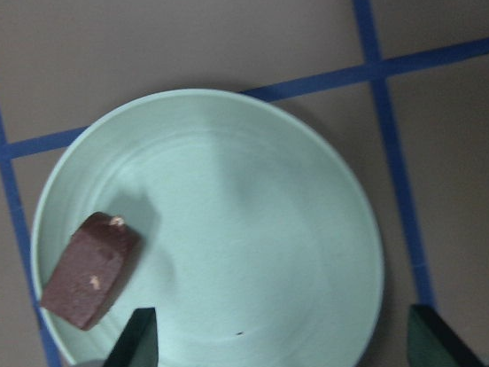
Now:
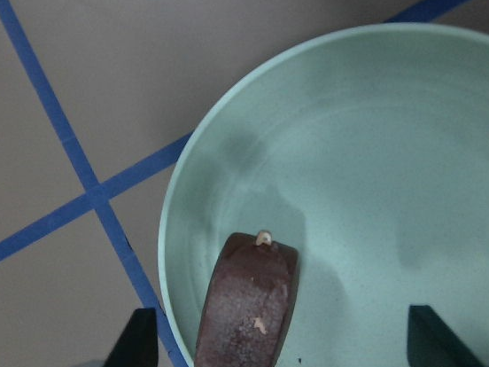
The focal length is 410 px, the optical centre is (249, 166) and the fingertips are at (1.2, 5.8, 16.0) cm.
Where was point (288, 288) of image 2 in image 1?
[123, 261]
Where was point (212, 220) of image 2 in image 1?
[89, 197]
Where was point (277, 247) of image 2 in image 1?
[124, 230]
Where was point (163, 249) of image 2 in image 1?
[41, 210]
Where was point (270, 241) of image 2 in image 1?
[121, 224]
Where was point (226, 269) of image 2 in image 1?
[81, 236]
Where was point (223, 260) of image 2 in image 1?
[81, 229]
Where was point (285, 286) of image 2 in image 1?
[121, 259]
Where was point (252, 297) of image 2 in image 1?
[94, 261]
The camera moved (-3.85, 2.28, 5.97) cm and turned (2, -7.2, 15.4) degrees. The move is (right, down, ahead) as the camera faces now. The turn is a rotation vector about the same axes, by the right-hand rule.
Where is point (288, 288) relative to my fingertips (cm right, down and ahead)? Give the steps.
In image 1: (123, 261)
Lens distortion: small
Without the rotation = (123, 261) rotated by (-2, 7.2, -15.4) degrees = (207, 296)
Shift in x = 207 - 288 = -81 px
Pixels from centre = 207 - 249 = -42 px
Depth = (focal length · move right - pixels from centre · move ahead) / shift = (410 · (-3.85) - (-42) · 5.97) / (-81) = (-1578.5 - (-250.74)) / (-81) = -1327.76 / (-81) = 16.4 cm
Right of the camera = (x - centre x) · depth / focal length = (288 - 249) · 16.4 / 410 = 1.6 cm
Down from the camera = (y - centre y) · depth / focal length = (288 - 166) · 16.4 / 410 = 4.9 cm
From the fingertips = (right, down, depth) - fingertips = (1.6, 4.9, 16.4) - (1.2, 5.8, 16.0) = (0.4, -0.9, 0.4) cm
If I closed now, would that point be between the fingertips? yes
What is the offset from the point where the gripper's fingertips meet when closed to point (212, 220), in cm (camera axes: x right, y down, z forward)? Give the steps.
In image 1: (89, 197)
Lens distortion: small
Without the rotation = (89, 197) rotated by (-2, 7.2, -15.4) degrees = (160, 243)
Shift in x = 160 - 212 = -52 px
Pixels from centre = 160 - 249 = -89 px
Depth = (focal length · move right - pixels from centre · move ahead) / shift = (410 · (-3.85) - (-89) · 5.97) / (-52) = (-1578.5 - (-531.33)) / (-52) = -1047.17 / (-52) = 20.1 cm
Right of the camera = (x - centre x) · depth / focal length = (212 - 249) · 20.1 / 410 = -1.8 cm
Down from the camera = (y - centre y) · depth / focal length = (220 - 166) · 20.1 / 410 = 2.6 cm
From the fingertips = (right, down, depth) - fingertips = (-1.8, 2.6, 20.1) - (1.2, 5.8, 16.0) = (-3.0, -3.2, 4.1) cm
If I closed now, would that point be between the fingertips? no
